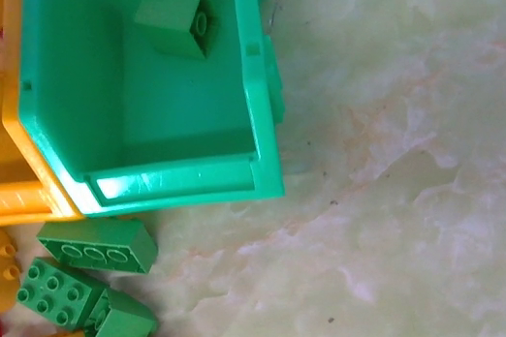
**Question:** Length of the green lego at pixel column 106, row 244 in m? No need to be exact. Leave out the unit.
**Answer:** 0.07

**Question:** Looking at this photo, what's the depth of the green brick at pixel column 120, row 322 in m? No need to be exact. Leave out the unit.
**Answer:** 0.22

